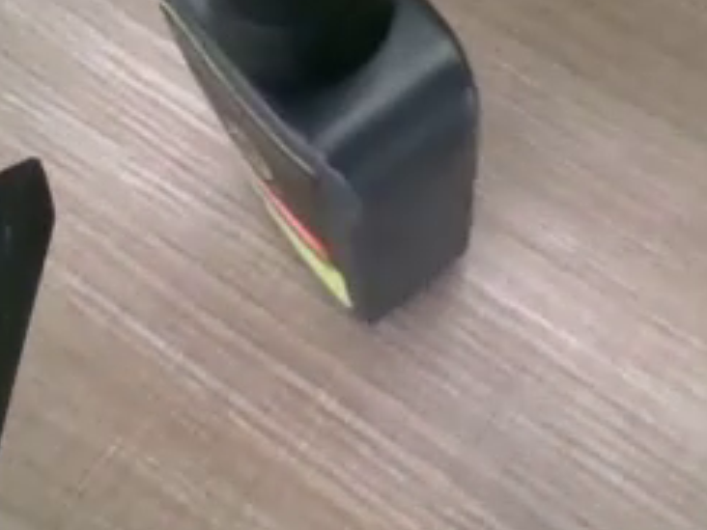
- the point at (192, 473) distance to camera: 9.7 inches
- lens-to-bottle @ (317, 36) distance: 5.8 inches
- viewer distance to the point at (91, 27): 11.5 inches
- distance the point at (482, 447) to the bottle @ (317, 36): 5.2 inches
- the point at (128, 467) depth estimate: 9.7 inches
